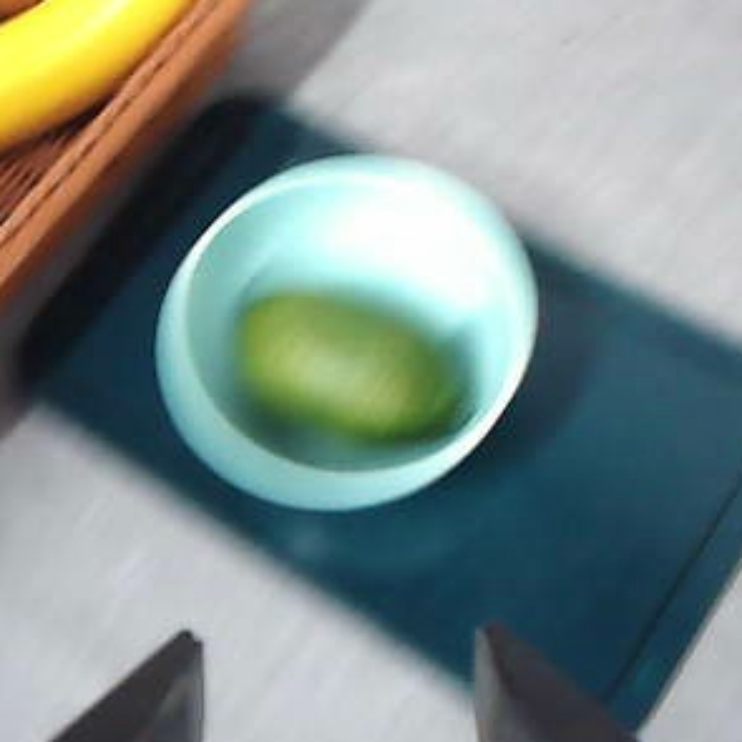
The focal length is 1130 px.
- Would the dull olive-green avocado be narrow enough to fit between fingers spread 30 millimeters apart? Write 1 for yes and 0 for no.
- 0
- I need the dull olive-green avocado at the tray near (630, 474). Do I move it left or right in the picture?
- right
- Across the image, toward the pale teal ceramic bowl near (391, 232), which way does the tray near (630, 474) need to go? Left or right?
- left
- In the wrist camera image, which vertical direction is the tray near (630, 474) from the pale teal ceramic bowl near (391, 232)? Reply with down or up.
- down
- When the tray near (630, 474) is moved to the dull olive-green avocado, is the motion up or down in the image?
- up
